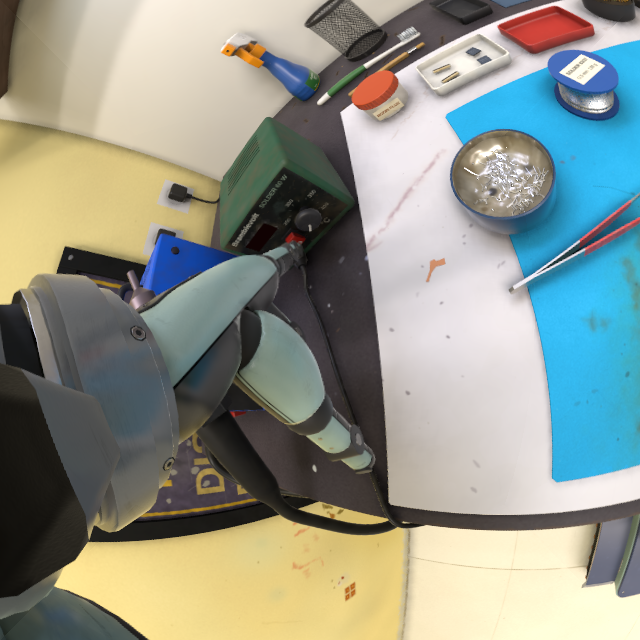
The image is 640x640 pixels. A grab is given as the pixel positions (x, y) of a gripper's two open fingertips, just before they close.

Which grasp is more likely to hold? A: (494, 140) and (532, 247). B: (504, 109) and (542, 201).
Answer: A

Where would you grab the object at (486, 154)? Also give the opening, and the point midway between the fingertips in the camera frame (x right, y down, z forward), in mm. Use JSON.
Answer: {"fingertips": [[448, 209], [568, 170]], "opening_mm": 88, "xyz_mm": [115, -80, 125]}

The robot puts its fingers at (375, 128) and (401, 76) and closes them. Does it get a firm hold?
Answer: Yes

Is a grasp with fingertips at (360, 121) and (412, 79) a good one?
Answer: Yes

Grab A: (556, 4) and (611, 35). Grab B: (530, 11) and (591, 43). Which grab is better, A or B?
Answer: B

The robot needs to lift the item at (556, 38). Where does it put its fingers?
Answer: [[563, 25], [593, 17]]

